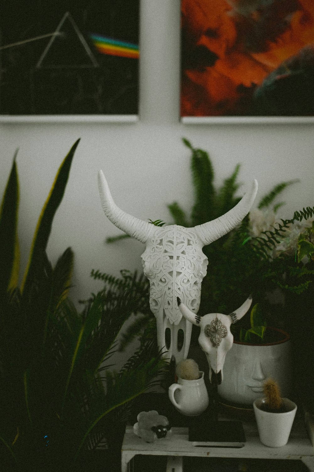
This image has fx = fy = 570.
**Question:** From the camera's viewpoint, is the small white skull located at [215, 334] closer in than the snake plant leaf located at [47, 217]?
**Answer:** yes

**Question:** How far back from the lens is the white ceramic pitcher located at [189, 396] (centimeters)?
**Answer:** 103.0

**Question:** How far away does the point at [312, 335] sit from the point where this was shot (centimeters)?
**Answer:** 105.7

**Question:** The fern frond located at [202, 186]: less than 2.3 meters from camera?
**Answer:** yes

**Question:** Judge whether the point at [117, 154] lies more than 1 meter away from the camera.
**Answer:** yes

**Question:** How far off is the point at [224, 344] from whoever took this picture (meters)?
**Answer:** 1.005

